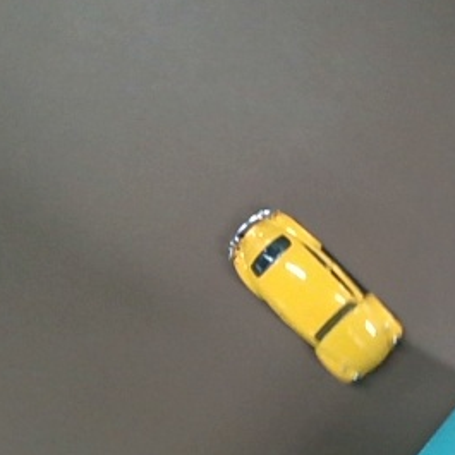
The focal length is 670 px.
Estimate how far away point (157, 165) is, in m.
0.389
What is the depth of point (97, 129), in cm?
38.8
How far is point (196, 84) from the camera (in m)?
0.385
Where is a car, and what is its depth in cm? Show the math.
Position in the image: (280, 261)
Edges: (242, 224), (380, 362)
Apparent size = √((380 − 242)² + (362 − 224)²) = 195 px
Actual size ≈ 11.2 cm
Depth = focal length × actual size / apparent size = 670 × 11.2 / 195 = 38.5 cm
